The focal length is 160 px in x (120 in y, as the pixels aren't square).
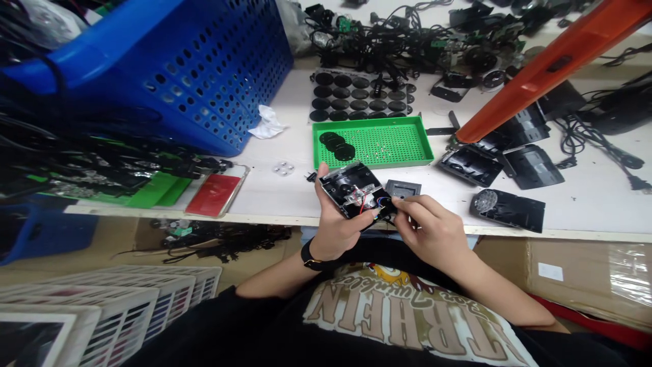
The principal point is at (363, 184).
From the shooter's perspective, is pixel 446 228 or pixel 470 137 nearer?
pixel 446 228

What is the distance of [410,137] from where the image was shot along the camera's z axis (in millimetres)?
383

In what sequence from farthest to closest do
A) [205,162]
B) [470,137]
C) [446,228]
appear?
[205,162] > [470,137] > [446,228]

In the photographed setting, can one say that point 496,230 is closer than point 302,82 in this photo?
Yes

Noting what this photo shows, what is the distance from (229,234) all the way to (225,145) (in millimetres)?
529

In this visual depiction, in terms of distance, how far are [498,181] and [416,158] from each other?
7.42 inches

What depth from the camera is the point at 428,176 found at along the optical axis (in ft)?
1.17

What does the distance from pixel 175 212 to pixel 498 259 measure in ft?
2.67

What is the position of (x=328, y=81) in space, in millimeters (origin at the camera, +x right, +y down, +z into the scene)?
(-94, -367, 438)

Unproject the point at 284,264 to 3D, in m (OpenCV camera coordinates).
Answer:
(-0.123, 0.163, 0.254)

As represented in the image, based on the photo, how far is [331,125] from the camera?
36.5 centimetres

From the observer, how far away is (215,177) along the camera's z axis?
0.35 m

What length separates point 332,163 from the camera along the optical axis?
1.177 ft

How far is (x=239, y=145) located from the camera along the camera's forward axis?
358 mm

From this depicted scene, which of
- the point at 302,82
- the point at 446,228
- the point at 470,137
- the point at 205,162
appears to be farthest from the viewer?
the point at 302,82

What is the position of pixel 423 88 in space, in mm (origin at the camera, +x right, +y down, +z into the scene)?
(162, -344, 442)

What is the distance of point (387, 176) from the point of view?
0.35 metres

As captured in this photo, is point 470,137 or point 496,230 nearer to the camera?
point 470,137

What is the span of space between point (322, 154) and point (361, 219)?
239 millimetres

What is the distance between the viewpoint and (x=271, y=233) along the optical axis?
769mm

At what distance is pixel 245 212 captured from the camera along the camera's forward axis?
333 mm

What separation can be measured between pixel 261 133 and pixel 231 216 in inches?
9.99

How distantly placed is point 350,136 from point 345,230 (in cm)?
29.4
